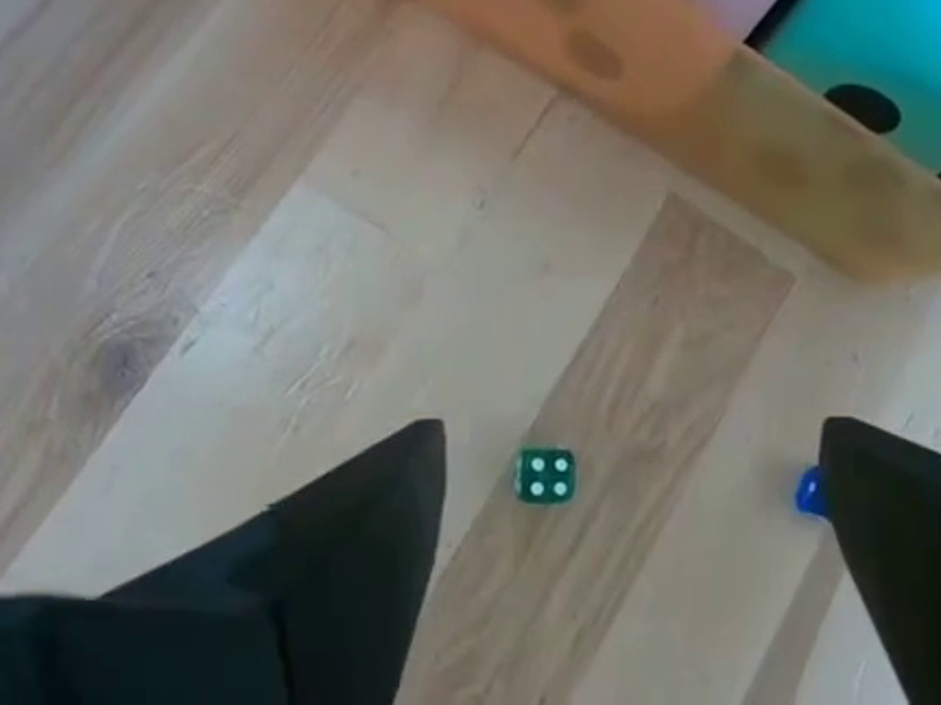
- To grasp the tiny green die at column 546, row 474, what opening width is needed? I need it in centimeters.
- The width of the tiny green die at column 546, row 474 is 1.5 centimeters.
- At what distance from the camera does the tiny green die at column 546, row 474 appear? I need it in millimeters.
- The depth of the tiny green die at column 546, row 474 is 177 millimeters.
